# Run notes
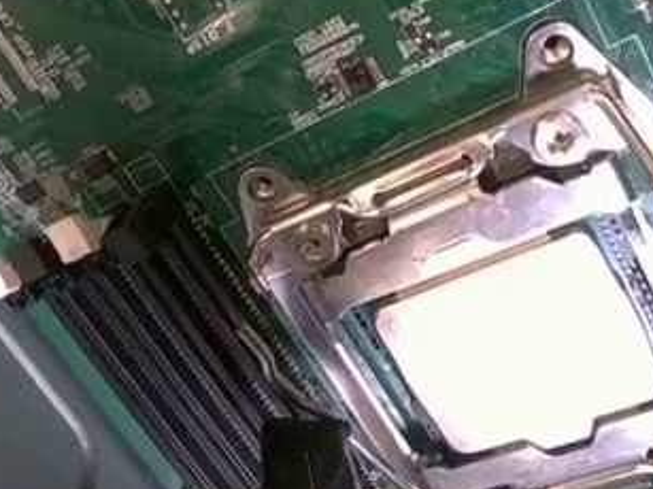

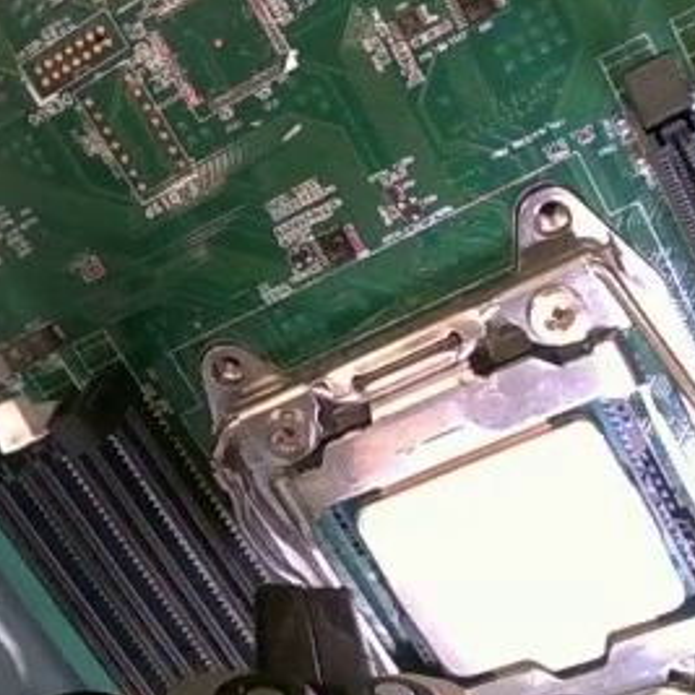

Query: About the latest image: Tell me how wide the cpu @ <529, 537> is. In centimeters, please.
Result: 4.2 centimeters
